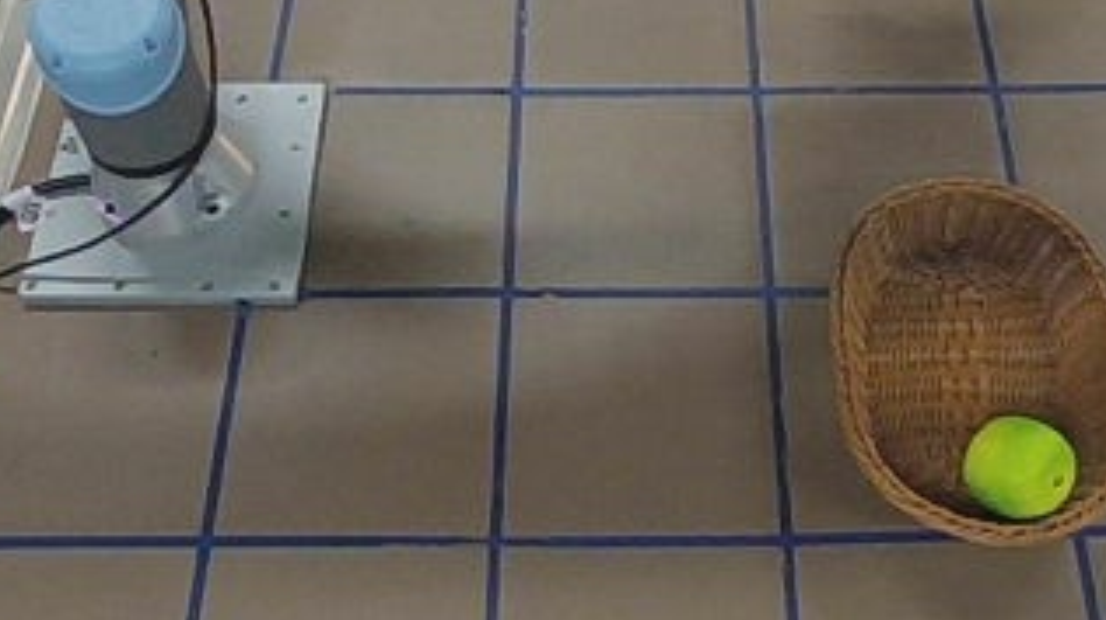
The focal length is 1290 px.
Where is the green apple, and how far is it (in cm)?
(1020, 467), 98.9 cm
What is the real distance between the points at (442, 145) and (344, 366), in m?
0.256
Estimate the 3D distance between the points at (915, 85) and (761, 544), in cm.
52.3
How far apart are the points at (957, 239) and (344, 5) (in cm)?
67.6
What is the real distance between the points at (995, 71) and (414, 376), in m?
0.659
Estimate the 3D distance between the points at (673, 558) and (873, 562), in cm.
16.3
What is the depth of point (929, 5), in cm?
135.3
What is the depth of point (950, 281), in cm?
116.3
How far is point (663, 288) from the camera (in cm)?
118.5
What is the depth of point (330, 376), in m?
1.145
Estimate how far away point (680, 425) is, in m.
1.114
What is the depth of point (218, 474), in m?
1.093
